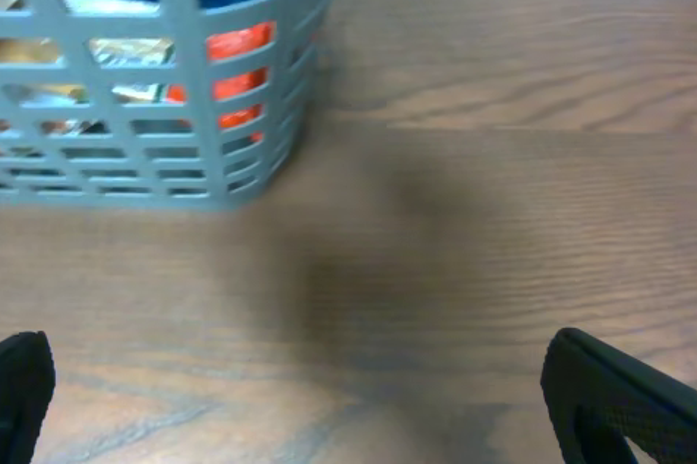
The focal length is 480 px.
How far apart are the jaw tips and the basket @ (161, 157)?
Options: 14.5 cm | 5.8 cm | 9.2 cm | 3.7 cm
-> 14.5 cm
